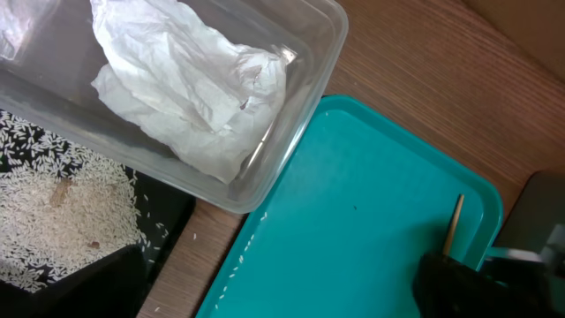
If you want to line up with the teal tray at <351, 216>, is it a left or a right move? Right.
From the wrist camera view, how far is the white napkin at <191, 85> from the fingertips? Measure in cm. Approximately 20.0 centimeters.
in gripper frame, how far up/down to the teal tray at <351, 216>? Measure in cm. 14.3 centimeters down.
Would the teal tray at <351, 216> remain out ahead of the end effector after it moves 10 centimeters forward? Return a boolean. True
